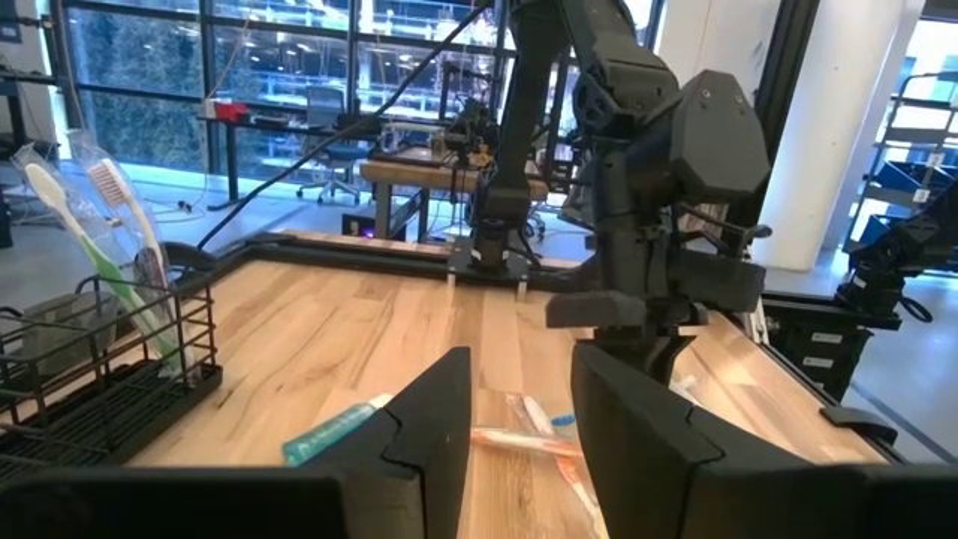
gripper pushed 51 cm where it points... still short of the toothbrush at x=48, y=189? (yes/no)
No
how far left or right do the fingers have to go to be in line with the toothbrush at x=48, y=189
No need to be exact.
Probably 30 cm to the left.
